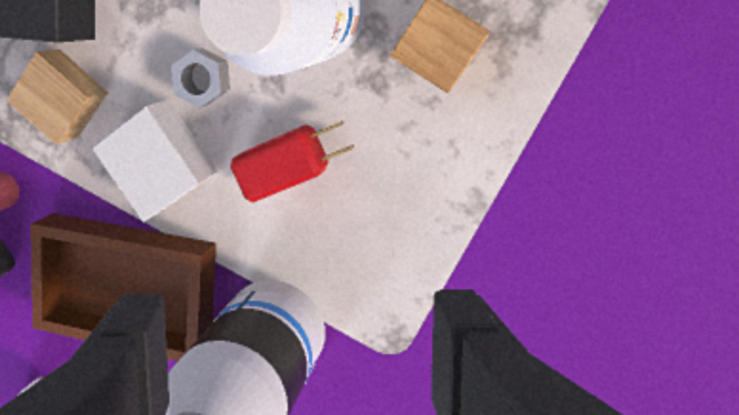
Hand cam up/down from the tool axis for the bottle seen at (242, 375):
down
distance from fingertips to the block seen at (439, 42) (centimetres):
18.0
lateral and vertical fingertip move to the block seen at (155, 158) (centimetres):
7.2 to the left, then 0.3 up
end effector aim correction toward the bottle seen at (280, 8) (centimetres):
0.6 to the left, then 7.5 up
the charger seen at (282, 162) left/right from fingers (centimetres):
0.7 to the left
